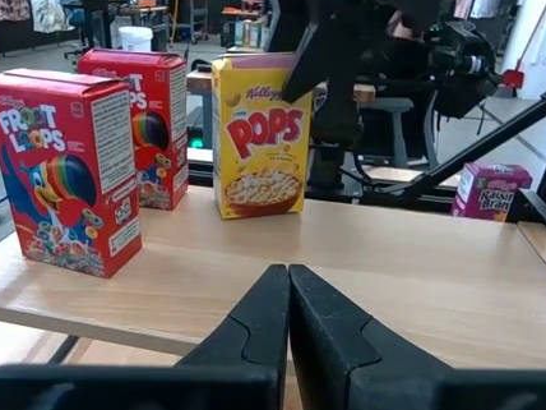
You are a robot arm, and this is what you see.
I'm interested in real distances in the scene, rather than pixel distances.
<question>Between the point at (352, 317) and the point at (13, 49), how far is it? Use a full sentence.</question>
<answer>The distance of the point at (13, 49) from the point at (352, 317) is about 6007 millimetres.</answer>
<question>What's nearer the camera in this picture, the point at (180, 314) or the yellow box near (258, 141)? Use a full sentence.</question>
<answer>Of the point at (180, 314) and the yellow box near (258, 141), nearest the camera position is the point at (180, 314).</answer>
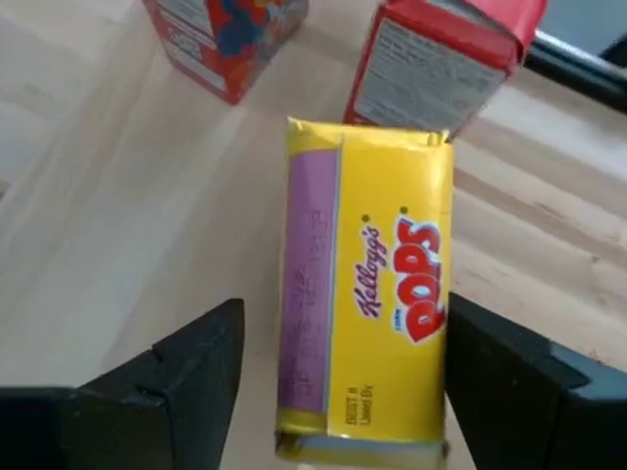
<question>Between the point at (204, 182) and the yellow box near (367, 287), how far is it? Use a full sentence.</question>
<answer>The distance of the yellow box near (367, 287) from the point at (204, 182) is about 154 millimetres.</answer>
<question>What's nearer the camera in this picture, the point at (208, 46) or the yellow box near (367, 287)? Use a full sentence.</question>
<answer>Of the point at (208, 46) and the yellow box near (367, 287), nearest the camera position is the yellow box near (367, 287).</answer>
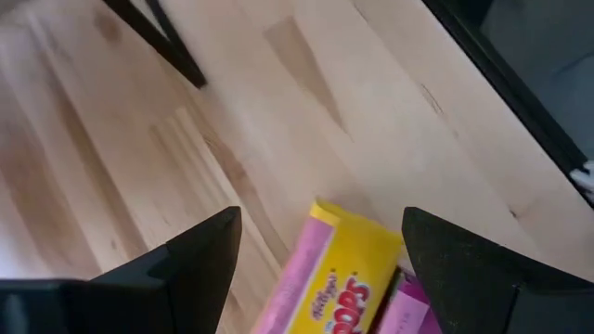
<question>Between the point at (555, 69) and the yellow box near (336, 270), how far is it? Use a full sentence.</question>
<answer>The distance of the yellow box near (336, 270) from the point at (555, 69) is about 272 millimetres.</answer>
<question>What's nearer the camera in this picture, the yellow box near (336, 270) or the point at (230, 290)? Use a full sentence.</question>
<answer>Of the yellow box near (336, 270) and the point at (230, 290), nearest the camera position is the yellow box near (336, 270).</answer>
